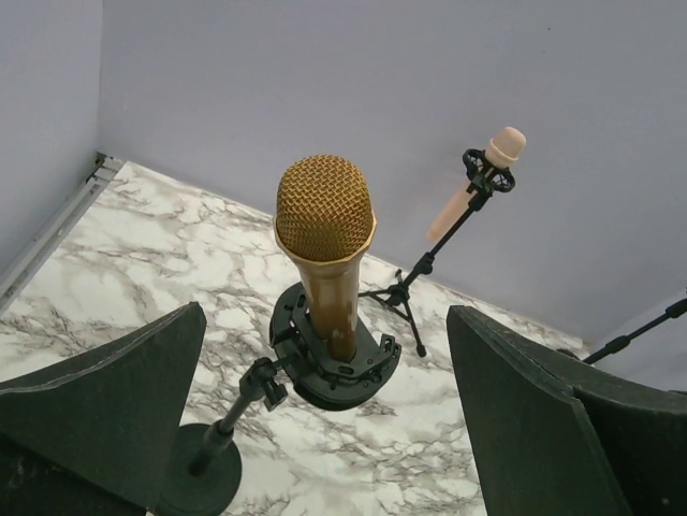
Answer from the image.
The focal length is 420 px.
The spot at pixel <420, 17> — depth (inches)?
22.5
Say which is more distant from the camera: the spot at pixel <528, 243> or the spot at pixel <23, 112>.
spot at pixel <528, 243>
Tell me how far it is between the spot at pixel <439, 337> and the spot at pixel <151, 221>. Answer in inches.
22.1
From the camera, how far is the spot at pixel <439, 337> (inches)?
32.3
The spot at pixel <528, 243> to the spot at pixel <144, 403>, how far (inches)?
33.7
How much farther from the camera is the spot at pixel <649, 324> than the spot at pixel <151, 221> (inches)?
4.5
